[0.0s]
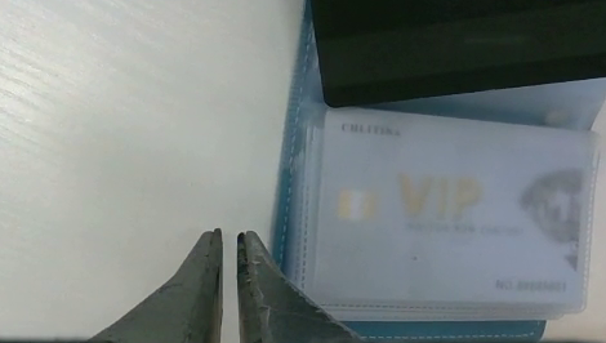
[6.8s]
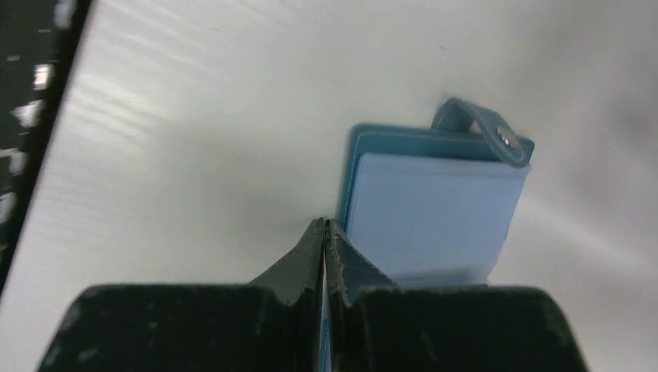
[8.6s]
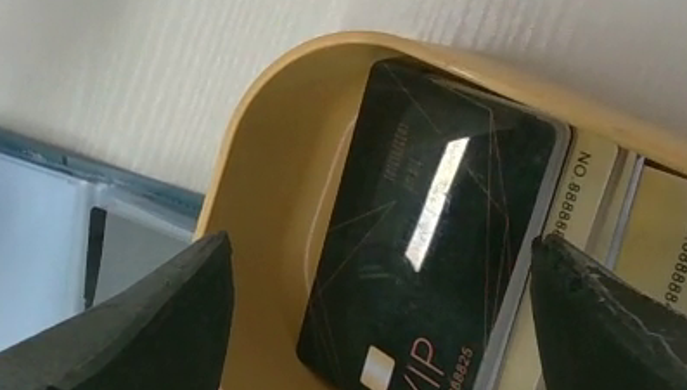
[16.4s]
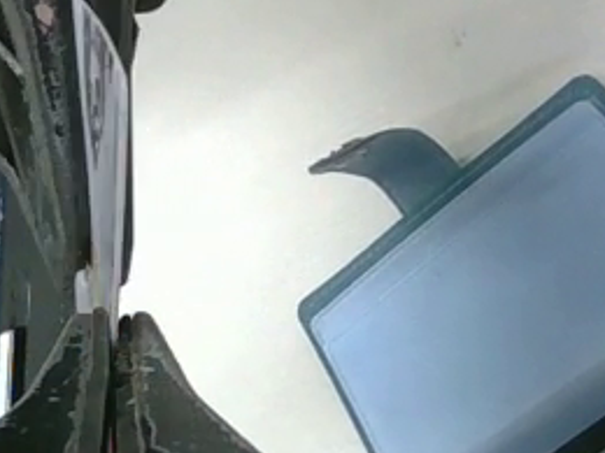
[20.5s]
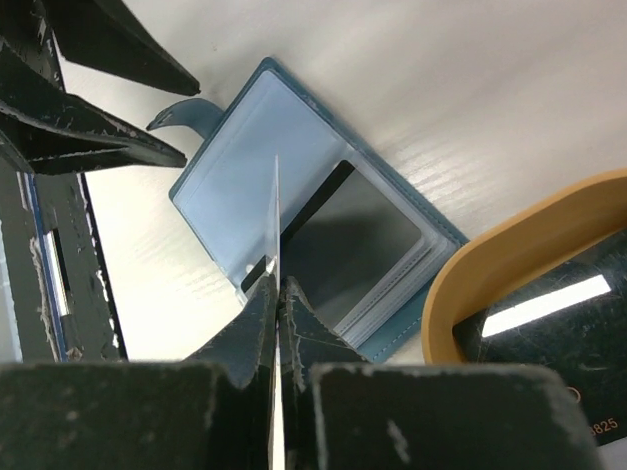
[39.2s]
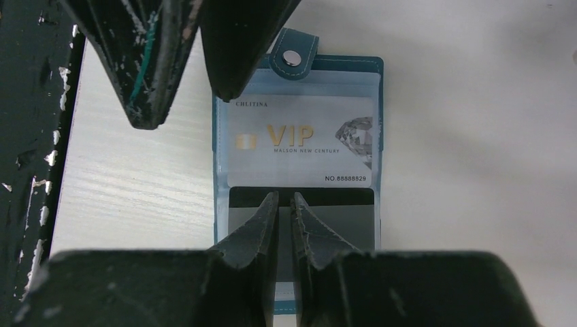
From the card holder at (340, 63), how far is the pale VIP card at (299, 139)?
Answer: roughly 5.3 cm
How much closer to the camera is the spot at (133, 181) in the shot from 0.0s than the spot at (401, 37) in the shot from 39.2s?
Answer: 2.8 cm
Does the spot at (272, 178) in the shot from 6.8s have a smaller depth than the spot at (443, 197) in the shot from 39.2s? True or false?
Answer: true
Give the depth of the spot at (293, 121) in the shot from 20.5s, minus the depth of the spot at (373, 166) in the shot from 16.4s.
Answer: -5.9 cm
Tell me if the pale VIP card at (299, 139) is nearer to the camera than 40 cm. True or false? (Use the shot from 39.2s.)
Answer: true
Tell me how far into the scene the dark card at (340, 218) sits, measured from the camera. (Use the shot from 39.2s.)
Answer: roughly 17.2 cm
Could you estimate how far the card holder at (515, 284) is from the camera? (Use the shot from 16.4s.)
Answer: roughly 26.2 cm
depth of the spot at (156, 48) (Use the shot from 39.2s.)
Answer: roughly 8.1 cm
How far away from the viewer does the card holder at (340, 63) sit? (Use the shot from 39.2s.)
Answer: roughly 17.7 cm
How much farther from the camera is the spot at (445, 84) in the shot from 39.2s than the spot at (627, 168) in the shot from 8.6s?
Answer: 3.5 cm
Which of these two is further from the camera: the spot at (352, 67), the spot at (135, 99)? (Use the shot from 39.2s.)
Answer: the spot at (352, 67)
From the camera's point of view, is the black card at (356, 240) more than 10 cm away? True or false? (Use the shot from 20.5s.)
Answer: true
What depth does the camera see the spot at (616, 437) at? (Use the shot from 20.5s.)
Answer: roughly 14.2 cm
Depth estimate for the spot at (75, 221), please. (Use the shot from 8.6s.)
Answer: roughly 25.9 cm
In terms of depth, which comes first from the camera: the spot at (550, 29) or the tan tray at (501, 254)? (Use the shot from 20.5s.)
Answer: the tan tray at (501, 254)
